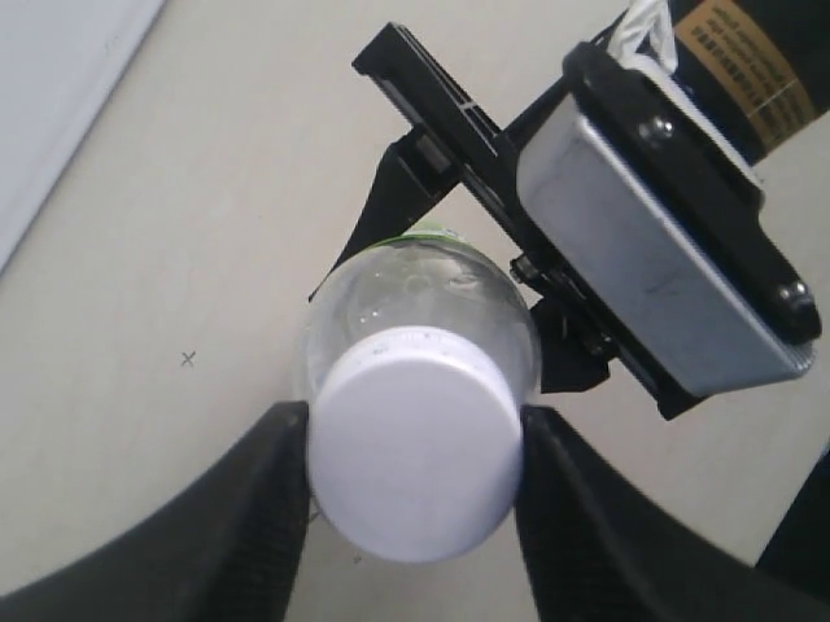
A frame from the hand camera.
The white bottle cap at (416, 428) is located 0.8 in from the end effector's fingertips.
